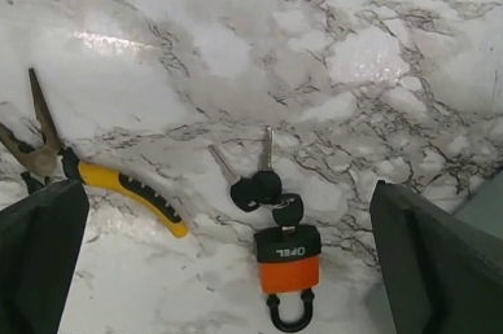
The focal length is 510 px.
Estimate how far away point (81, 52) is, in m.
0.33
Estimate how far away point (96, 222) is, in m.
0.35
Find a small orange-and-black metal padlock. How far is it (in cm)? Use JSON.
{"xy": [288, 251], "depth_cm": 34.9}
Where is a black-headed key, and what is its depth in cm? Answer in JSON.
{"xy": [244, 193], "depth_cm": 35.6}
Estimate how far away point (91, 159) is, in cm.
34.3
